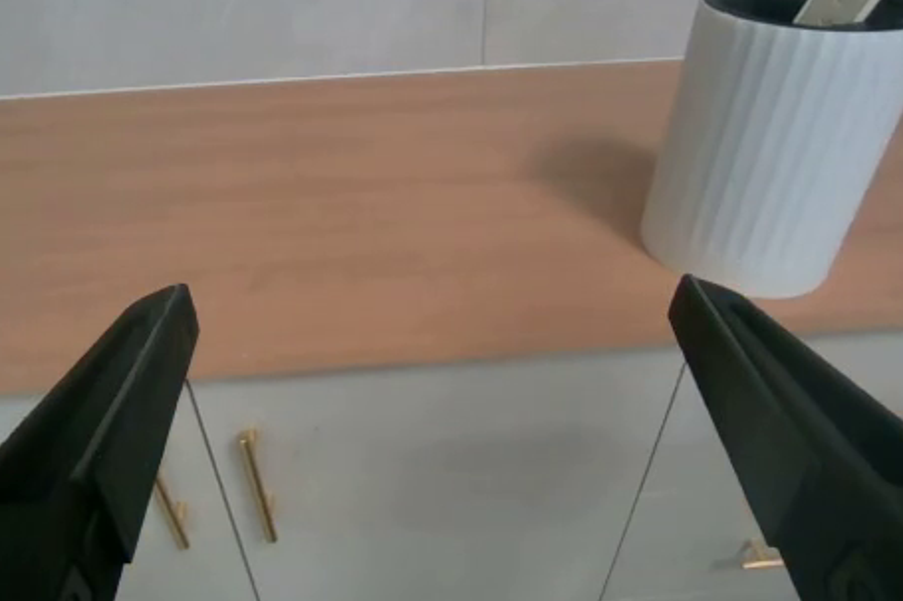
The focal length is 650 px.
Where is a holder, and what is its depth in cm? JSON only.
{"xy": [788, 135], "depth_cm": 39.8}
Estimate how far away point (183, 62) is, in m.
0.861
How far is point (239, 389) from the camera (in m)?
0.449
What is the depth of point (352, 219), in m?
0.590
